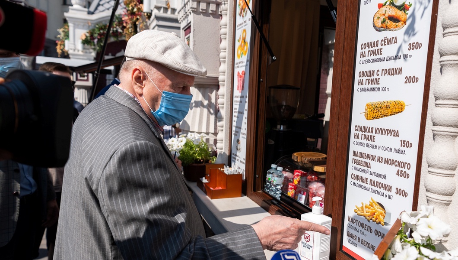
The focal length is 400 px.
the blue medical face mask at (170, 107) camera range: 1.28 metres
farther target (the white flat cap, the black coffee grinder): the black coffee grinder
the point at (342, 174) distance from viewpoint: 1.48 metres
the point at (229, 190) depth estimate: 2.31 metres
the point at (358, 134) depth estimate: 1.40 metres
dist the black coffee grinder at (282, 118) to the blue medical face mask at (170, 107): 1.32 metres
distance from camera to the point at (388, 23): 1.29 metres
